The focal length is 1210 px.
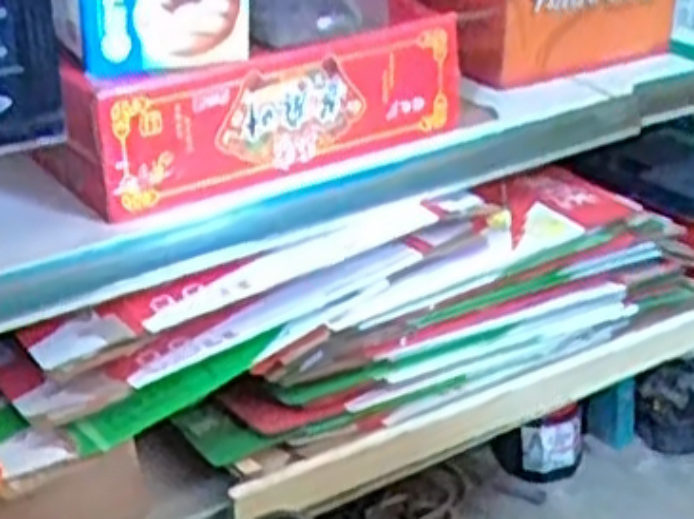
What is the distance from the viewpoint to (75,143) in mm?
1144

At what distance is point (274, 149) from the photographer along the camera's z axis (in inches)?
48.82

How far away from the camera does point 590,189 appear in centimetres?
141.5

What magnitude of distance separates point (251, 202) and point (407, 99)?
0.763 ft

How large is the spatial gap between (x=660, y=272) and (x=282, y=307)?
1.616ft

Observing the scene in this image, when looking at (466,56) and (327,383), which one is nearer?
(327,383)

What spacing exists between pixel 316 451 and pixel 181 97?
0.381 metres

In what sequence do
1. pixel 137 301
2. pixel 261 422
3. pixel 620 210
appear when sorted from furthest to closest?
pixel 620 210, pixel 261 422, pixel 137 301

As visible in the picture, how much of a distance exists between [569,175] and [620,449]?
1.325 feet

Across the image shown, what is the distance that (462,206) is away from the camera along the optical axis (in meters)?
1.267

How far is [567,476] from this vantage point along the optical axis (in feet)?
5.110

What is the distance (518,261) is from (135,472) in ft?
1.537

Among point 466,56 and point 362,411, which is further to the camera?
point 466,56

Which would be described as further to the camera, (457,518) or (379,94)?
(457,518)

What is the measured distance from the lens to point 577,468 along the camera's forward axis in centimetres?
156.3

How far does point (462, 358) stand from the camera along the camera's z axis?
1319 mm

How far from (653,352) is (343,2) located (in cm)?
56.7

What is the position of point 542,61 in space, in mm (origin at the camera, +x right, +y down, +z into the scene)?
(239, -241, 1484)

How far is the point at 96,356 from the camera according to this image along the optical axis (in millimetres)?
1078

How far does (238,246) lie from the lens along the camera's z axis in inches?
45.58

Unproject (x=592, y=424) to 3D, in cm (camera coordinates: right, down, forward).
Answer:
(32.0, 21.5, 156.0)

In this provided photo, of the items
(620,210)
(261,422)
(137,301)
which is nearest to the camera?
(137,301)

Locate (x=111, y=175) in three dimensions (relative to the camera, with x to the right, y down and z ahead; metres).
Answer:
(-0.220, -0.078, 1.144)
